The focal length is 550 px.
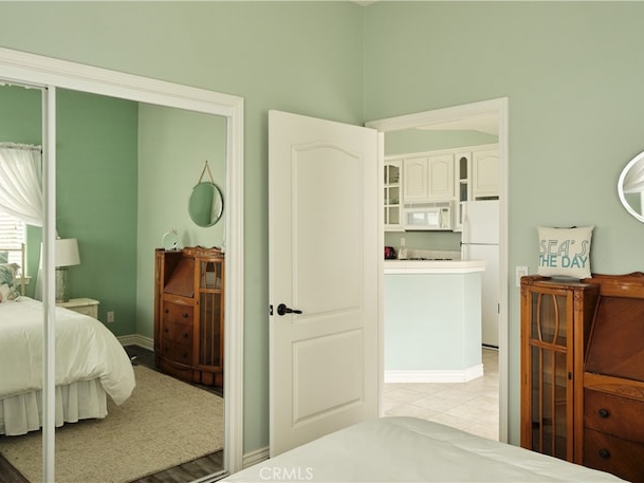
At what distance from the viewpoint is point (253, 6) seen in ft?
10.5

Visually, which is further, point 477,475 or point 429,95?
point 429,95

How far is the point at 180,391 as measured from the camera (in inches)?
116

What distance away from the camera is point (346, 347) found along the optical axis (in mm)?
3552

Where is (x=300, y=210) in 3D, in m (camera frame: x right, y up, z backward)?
(-0.13, 0.18, -3.27)

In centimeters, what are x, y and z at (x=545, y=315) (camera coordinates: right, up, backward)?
(113, -37, -277)

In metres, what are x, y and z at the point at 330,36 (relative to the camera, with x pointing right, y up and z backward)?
(0.06, 1.36, -3.65)

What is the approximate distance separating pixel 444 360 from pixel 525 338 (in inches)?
92.5

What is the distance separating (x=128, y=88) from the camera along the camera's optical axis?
2.67 meters

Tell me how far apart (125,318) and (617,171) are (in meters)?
2.55

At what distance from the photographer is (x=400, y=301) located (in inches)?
201

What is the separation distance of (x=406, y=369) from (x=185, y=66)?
341 centimetres

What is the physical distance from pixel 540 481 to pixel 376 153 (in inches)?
98.9

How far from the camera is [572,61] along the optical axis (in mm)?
2896

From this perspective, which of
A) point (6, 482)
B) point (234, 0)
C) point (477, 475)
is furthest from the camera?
point (234, 0)

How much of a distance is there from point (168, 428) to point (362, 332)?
54.1 inches

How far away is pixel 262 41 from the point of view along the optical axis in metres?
3.25

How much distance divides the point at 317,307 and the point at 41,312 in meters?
1.52

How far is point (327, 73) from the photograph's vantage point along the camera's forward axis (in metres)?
3.65

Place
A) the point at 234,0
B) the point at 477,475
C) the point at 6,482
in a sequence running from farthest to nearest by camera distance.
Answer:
the point at 234,0 → the point at 6,482 → the point at 477,475

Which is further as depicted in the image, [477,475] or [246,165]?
[246,165]

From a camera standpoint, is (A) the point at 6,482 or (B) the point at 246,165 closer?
(A) the point at 6,482

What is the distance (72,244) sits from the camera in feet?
8.25
